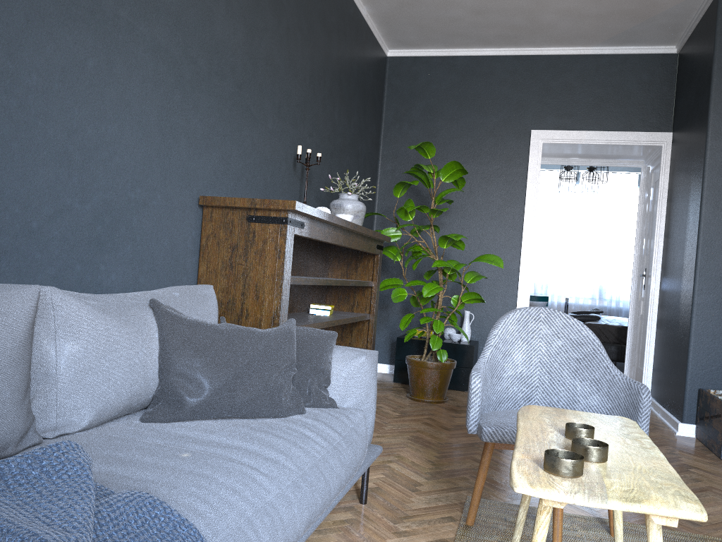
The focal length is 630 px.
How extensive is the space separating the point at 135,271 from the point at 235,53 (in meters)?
1.24

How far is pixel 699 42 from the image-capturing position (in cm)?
455

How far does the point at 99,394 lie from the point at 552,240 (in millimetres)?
9006

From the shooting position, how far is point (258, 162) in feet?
10.9

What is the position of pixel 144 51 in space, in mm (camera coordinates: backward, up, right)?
(-2308, 845, -798)

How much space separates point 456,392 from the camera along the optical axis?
509 cm

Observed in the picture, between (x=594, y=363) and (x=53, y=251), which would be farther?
(x=594, y=363)

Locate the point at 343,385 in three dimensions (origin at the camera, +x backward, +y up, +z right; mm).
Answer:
(-2281, -382, -66)

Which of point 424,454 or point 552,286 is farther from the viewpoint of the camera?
point 552,286

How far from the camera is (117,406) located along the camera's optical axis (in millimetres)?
1680

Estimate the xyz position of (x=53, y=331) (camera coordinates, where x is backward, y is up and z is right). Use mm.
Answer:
(-1572, -126, -772)

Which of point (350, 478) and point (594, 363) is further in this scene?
point (594, 363)

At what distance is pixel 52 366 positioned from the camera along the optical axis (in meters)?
1.56

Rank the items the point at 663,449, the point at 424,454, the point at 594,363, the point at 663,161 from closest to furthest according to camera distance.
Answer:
the point at 594,363
the point at 424,454
the point at 663,449
the point at 663,161

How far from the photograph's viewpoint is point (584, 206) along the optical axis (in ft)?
31.7

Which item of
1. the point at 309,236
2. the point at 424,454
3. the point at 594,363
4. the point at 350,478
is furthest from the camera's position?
the point at 424,454

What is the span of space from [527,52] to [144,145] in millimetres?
4194

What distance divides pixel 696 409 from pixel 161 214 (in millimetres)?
3603

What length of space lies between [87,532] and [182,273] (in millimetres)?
1831

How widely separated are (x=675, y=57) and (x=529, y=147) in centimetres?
137

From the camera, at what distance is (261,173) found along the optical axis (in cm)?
338

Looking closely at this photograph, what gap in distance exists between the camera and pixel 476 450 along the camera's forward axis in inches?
131

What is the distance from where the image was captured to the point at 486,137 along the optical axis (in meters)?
5.62
